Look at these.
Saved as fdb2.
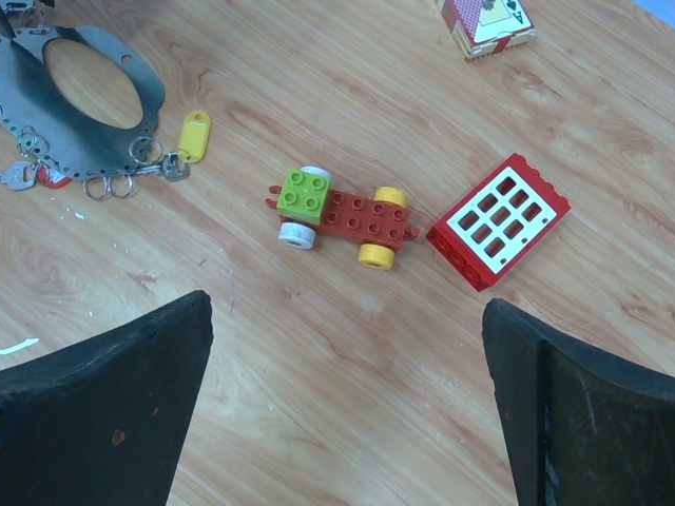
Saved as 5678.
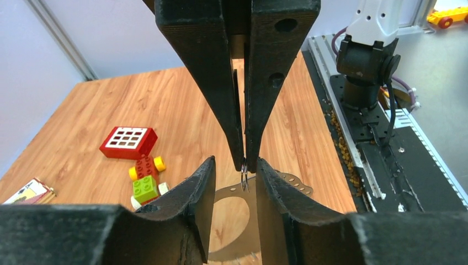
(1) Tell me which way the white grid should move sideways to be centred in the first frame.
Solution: Left
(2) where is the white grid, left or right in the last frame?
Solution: Left
